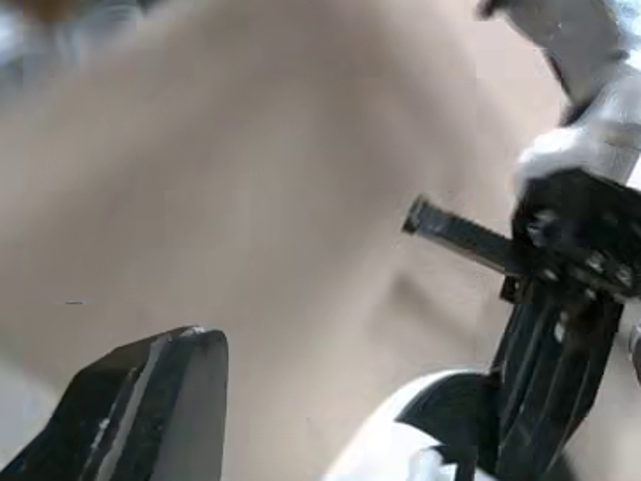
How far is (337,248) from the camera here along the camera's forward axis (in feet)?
0.83

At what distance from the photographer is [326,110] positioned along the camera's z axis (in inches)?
11.50

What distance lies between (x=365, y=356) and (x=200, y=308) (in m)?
0.06

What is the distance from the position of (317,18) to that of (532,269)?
0.560ft

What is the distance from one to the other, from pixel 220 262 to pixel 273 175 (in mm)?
47

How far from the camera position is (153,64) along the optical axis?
0.882 feet

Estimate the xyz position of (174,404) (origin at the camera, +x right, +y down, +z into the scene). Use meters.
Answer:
(-0.015, 0.017, 0.072)

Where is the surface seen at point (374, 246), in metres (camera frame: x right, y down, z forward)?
(0.020, 0.003, 0.260)

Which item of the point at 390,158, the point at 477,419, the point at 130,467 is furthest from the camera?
the point at 390,158

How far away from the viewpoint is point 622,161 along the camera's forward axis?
0.15 meters

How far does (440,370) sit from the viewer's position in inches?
9.44

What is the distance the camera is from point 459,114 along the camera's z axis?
1.089ft

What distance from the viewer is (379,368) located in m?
0.23

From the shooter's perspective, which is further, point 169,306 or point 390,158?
point 390,158

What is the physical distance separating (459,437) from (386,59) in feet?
0.65

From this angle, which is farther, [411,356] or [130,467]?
[411,356]

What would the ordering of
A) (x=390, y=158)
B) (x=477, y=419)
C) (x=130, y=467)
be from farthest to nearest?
(x=390, y=158)
(x=477, y=419)
(x=130, y=467)

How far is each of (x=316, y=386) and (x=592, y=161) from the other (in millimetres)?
106

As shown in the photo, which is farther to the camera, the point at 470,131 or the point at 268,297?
the point at 470,131

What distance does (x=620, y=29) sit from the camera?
216 mm

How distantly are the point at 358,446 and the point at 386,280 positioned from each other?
0.224 feet

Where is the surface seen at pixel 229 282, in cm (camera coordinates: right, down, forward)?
(-2.9, 1.4, 22.5)

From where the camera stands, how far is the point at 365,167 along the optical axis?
0.28m
